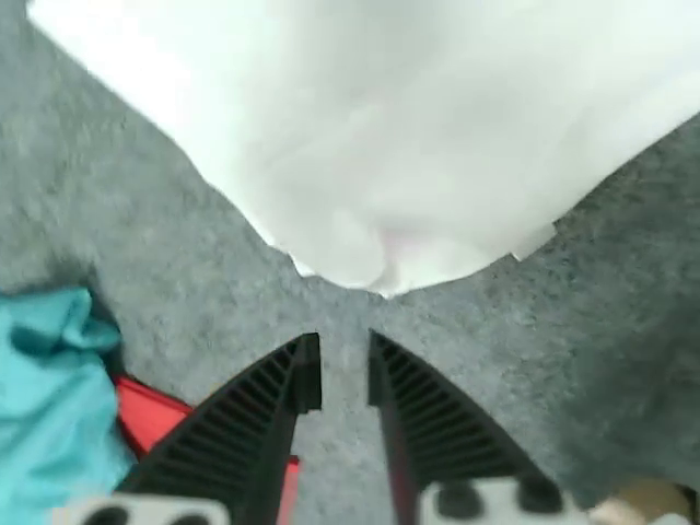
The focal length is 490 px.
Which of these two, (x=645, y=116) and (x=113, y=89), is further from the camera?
(x=113, y=89)

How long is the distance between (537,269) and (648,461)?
0.08 meters

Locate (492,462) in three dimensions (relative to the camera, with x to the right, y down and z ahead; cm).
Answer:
(2.5, 3.4, 8.4)

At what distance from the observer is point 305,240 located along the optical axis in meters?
0.17

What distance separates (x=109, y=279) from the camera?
196 mm

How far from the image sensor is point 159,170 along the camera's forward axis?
181 mm

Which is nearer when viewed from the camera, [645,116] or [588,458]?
[645,116]

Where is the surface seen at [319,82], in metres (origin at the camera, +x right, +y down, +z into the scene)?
(-0.009, -0.059, 0.161)

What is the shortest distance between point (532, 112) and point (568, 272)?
0.06 m

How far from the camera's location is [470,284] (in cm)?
17.4

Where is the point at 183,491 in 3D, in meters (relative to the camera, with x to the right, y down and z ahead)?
(-0.026, 0.036, 0.079)

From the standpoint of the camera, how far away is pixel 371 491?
0.656ft

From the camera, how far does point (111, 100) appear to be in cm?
17.8

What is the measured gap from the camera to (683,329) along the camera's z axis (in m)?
0.17

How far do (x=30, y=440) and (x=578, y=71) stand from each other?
9.39 inches

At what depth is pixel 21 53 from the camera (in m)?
0.18

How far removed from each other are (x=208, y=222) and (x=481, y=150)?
100 mm

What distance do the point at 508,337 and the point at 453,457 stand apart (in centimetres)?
9.9

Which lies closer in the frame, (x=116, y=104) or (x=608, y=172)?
(x=608, y=172)

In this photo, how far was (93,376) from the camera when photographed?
0.19 metres
